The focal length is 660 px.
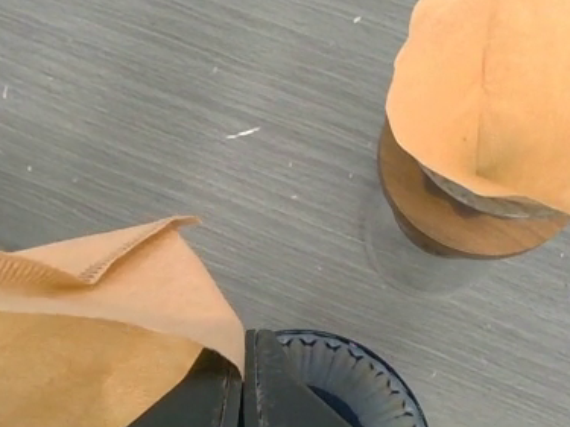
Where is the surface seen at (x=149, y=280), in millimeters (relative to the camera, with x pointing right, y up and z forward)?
(-28, -14, 134)

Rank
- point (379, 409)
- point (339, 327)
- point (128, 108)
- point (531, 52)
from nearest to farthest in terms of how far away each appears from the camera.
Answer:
point (379, 409) → point (531, 52) → point (339, 327) → point (128, 108)

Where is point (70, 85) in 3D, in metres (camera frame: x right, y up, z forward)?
(-0.163, 0.096, 0.499)

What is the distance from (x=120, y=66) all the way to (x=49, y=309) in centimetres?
41.1

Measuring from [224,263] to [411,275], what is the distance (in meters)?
0.128

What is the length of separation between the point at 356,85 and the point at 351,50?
29mm

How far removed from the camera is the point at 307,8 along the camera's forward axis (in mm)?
512

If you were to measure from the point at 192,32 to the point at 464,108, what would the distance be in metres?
0.271

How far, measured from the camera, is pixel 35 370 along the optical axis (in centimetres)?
14.5

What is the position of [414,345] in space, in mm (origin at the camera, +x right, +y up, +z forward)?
(85, -88, 435)

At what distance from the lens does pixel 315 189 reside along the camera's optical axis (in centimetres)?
46.9

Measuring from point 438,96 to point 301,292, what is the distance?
20.2 centimetres

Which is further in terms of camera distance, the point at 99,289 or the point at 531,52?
the point at 531,52

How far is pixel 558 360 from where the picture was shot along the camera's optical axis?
43.0cm

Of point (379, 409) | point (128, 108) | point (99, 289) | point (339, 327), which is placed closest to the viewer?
point (99, 289)

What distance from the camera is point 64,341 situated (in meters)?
0.143

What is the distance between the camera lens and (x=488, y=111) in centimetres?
30.9

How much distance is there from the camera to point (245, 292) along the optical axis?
1.473 ft

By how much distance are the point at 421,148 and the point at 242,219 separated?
0.729 ft

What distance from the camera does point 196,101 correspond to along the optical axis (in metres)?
0.492

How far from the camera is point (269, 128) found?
48.4 cm

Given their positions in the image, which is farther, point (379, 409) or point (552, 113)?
point (552, 113)
